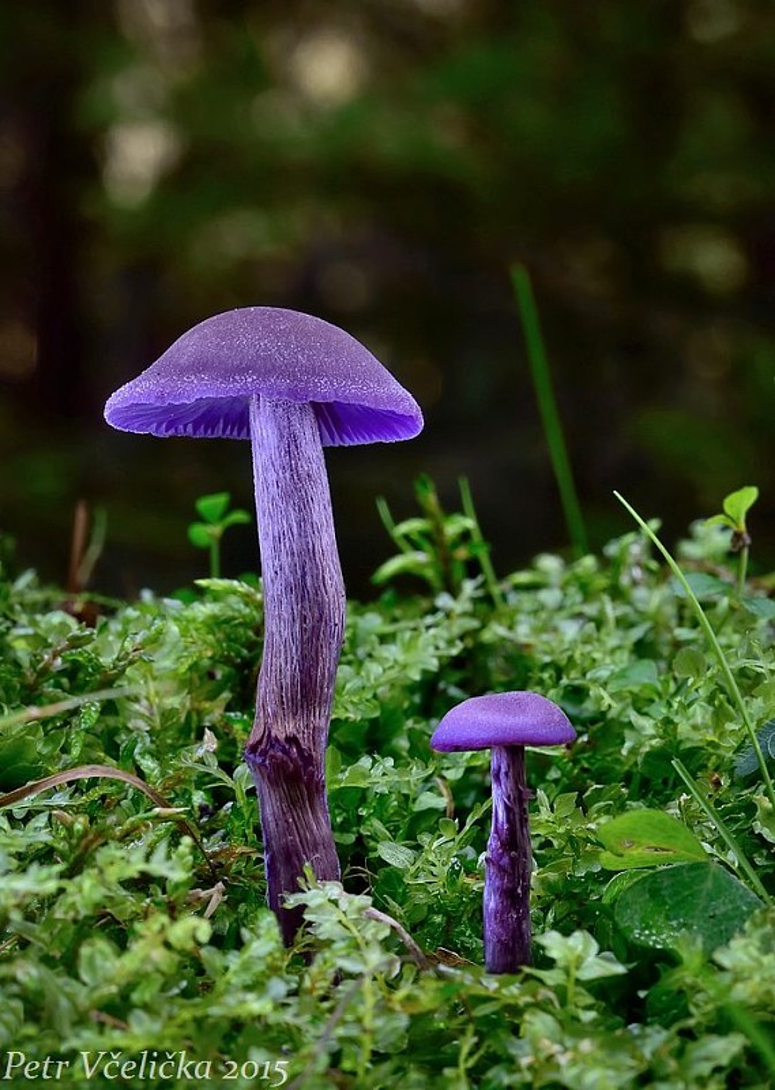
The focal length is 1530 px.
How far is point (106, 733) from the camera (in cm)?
19.9
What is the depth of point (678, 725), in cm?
19.3
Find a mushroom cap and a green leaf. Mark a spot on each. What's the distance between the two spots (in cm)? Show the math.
Mushroom cap: at (269, 372), depth ≈ 15.8 cm
Green leaf: at (684, 906), depth ≈ 15.4 cm
Difference in the image plane ≈ 6.9 cm
Depth difference = 15.8 - 15.4 = 0.4 cm
Total distance = √(difference in the image plane² + depth difference²) = √(6.9² + 0.4²) = 6.9 cm
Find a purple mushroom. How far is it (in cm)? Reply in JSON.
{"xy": [296, 530], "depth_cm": 17.0}
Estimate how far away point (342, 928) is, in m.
0.147
